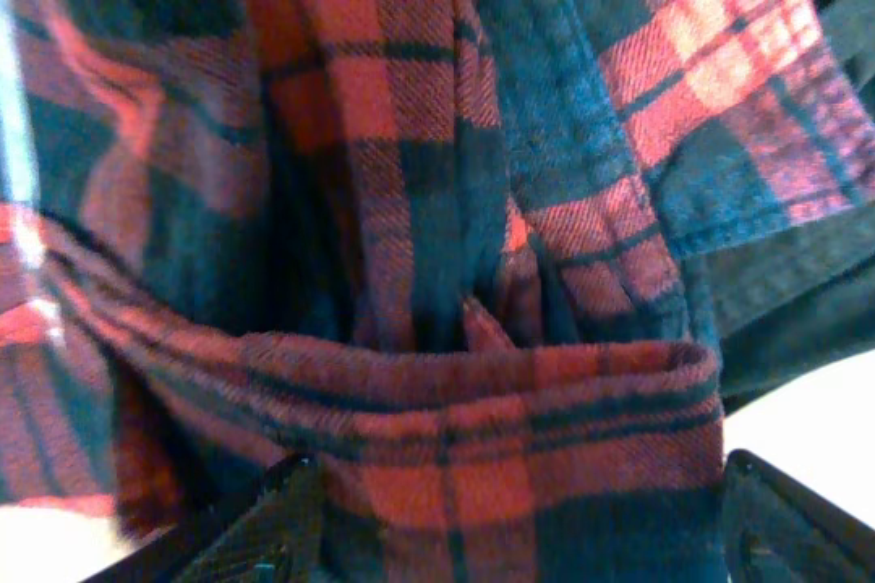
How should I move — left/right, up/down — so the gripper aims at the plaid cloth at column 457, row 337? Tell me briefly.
The offset is 0.9 centimetres left and 1.8 centimetres up.
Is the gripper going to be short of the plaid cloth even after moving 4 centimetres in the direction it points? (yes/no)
no
